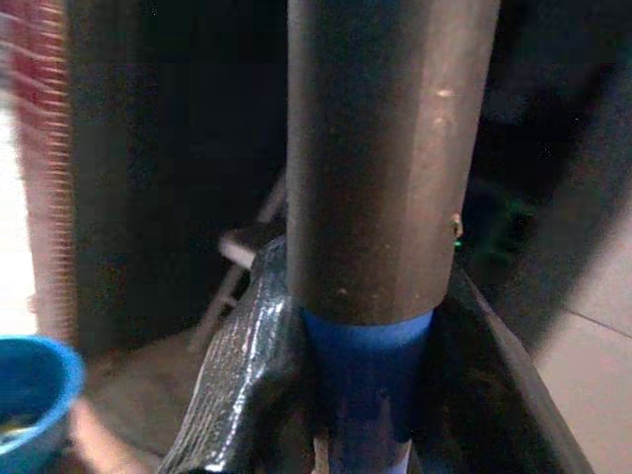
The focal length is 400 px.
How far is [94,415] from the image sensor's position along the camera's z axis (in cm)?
92.5

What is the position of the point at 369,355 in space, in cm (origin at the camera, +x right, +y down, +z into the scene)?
(0.8, 1.9, 6.0)

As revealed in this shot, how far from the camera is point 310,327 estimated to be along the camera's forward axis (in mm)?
62

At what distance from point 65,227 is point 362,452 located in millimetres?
915

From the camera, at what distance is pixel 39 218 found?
875 millimetres

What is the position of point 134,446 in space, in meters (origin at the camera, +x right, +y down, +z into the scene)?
(-0.403, 0.479, 0.886)

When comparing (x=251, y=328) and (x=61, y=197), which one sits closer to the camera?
(x=251, y=328)

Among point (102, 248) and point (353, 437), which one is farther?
point (102, 248)

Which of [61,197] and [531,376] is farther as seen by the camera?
[61,197]

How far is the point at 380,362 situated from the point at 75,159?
2.865 ft

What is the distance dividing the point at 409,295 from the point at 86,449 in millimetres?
1058

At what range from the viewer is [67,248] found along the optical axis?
0.839m

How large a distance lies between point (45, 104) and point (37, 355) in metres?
0.484

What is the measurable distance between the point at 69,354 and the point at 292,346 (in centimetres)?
89.9

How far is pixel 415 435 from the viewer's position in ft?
0.237

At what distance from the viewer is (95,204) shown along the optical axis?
83.6cm

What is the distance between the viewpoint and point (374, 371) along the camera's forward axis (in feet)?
0.202

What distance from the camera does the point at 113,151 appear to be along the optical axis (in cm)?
81.6

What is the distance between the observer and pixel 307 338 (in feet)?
0.206

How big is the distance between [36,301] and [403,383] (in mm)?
1187

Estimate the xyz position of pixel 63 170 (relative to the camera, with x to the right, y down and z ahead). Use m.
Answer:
(-0.490, -0.116, 0.776)
